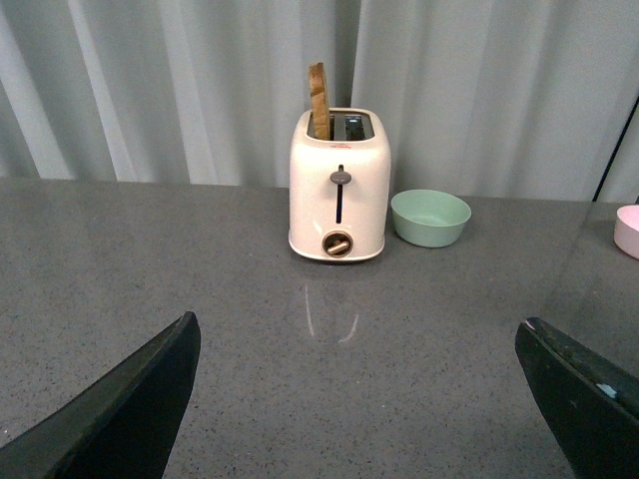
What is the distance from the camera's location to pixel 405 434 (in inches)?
13.27

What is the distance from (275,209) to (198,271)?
215 millimetres

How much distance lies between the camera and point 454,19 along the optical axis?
58.8cm

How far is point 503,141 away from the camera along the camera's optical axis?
69.7 centimetres

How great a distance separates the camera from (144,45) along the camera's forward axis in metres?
0.65

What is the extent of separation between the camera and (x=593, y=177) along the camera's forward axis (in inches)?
28.41

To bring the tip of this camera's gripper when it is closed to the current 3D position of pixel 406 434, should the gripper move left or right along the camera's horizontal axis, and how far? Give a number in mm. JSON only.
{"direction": "right", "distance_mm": 66}

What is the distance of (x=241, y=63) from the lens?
0.67 m

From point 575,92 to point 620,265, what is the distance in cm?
29.0

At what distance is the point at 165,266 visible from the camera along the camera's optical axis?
0.54m

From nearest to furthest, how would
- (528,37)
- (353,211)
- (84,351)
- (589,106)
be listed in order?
(84,351)
(353,211)
(528,37)
(589,106)

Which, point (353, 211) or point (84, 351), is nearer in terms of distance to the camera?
point (84, 351)

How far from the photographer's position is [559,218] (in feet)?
2.27

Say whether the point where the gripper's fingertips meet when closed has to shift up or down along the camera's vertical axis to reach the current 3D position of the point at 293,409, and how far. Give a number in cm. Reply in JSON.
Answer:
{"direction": "down", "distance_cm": 12.6}

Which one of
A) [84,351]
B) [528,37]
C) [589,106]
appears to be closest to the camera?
[84,351]

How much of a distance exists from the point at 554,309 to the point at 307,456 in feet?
1.15

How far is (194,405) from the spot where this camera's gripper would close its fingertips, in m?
0.31

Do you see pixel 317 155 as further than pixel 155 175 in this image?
No

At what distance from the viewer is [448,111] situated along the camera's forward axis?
665mm

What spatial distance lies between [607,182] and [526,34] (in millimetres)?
335

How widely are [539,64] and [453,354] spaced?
0.50m

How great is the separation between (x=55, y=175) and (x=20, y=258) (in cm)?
29.6

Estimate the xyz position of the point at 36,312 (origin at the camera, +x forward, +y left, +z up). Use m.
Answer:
(0.462, 0.331, -0.079)

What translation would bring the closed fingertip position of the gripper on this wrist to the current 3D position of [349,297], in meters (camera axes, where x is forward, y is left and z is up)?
(0.392, -0.029, -0.044)

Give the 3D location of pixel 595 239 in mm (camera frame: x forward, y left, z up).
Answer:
(626, -438, 8)

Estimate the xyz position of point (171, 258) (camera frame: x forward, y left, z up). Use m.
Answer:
(0.561, 0.209, -0.020)

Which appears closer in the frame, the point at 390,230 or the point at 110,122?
the point at 390,230
